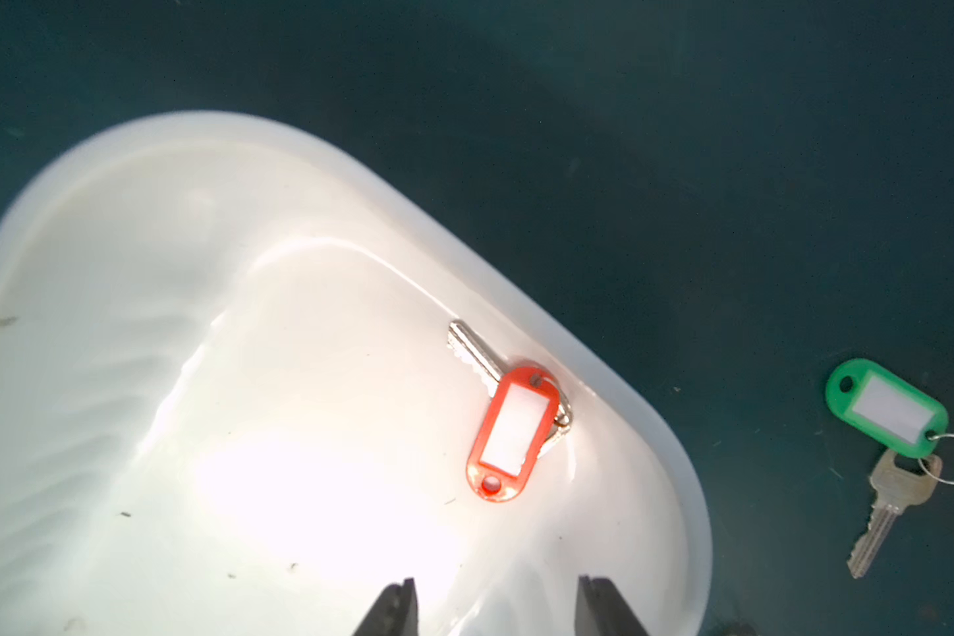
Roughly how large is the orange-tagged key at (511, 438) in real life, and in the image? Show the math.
Real span ≈ 4.9 cm
Endpoints: (486, 499), (541, 367)
Apparent span = √((541 - 486)² + (499 - 367)²) = 143 px
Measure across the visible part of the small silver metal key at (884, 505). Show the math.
Real span ≈ 4.0 cm
Endpoints: (848, 560), (908, 471)
Apparent span = √((908 - 848)² + (560 - 471)²) = 107 px
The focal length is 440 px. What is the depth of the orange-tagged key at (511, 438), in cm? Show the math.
Depth = focal length · real span / apparent span = 440 · 4.9 / 143 = 15.1 cm
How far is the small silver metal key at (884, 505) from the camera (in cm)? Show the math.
Depth = focal length · real span / apparent span = 440 · 4.0 / 107 = 16.4 cm
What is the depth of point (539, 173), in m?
0.148
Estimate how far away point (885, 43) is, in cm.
14.7
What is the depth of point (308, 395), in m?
0.152
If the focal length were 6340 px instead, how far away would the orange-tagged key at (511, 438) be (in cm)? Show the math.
Depth = focal length · real span / apparent span = 6340 · 4.9 / 143 = 217.2 cm
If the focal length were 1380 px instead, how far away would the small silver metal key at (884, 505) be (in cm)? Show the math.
Depth = focal length · real span / apparent span = 1380 · 4.0 / 107 = 51.6 cm
